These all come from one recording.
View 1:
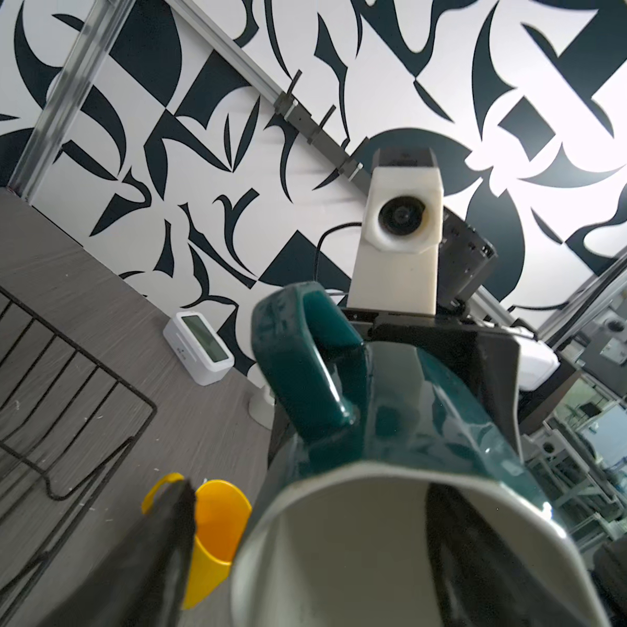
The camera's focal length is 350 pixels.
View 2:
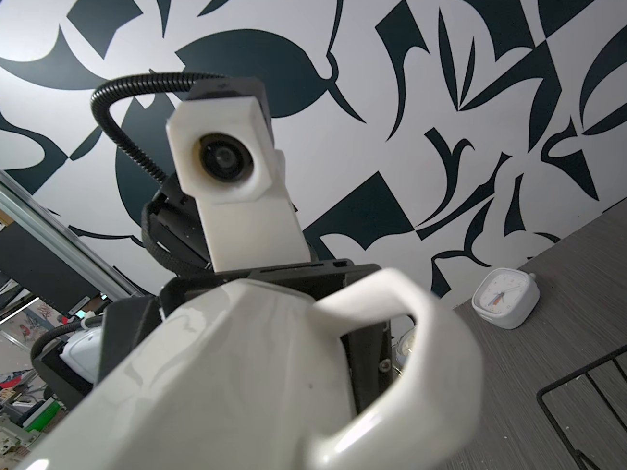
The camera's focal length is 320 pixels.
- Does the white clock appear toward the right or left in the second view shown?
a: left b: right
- b
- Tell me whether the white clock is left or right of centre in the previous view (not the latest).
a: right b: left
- b
